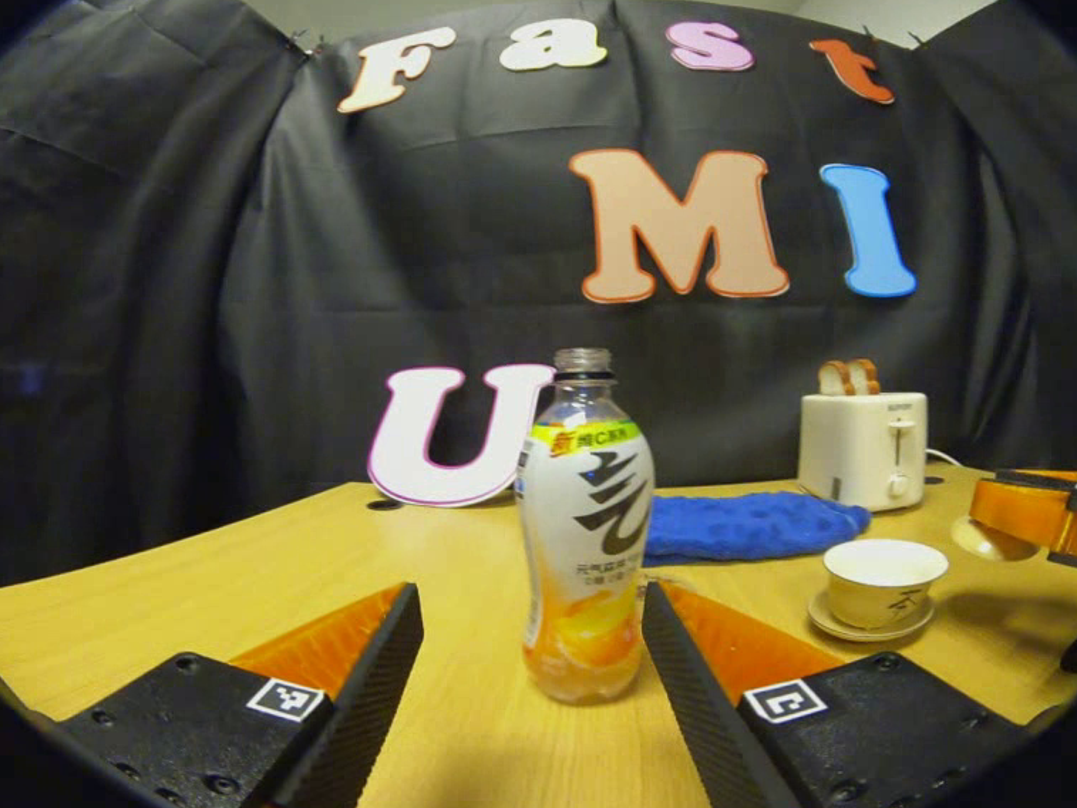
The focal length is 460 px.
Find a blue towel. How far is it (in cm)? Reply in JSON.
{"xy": [749, 527], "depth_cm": 42.7}
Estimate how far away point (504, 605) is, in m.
0.35
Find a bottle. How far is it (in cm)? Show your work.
Pixel: (585, 484)
Endpoints: (522, 525), (648, 525)
Size in pixels = 648 − 522 = 126 px
Real size ≈ 5.5 cm
Distance = focal length × real size / size in pixels = 460 × 5.5 / 126 = 20.1 cm
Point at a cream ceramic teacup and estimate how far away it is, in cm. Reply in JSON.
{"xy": [882, 569], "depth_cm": 22.9}
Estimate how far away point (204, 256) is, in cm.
69.7
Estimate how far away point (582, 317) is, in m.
0.79
